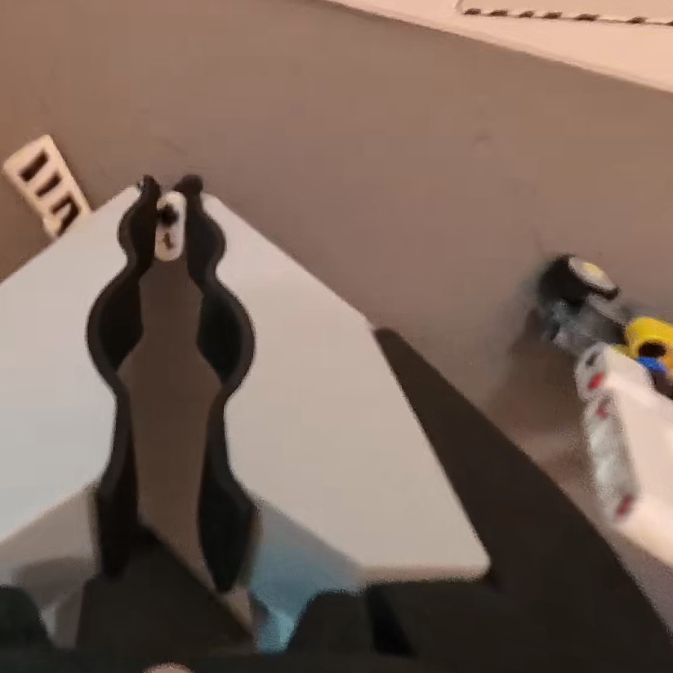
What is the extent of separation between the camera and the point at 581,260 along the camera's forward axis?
0.598ft

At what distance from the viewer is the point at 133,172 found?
0.508ft

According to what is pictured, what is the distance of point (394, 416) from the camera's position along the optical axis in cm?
8.6

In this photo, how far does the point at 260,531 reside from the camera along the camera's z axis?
0.238ft

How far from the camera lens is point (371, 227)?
17.1 cm

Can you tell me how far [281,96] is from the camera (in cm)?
14.8

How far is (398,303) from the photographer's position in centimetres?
18.7

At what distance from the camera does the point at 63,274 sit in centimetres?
9.6

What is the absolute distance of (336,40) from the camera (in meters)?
0.142
